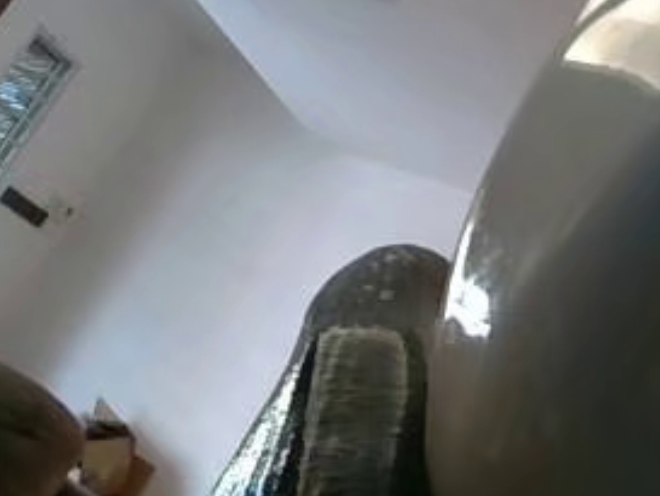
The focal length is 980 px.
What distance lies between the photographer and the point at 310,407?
6.6 centimetres

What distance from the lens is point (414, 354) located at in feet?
0.225

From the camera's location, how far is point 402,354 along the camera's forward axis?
0.068 m

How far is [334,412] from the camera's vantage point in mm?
65

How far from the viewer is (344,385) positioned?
6.6cm

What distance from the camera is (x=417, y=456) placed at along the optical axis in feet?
0.208
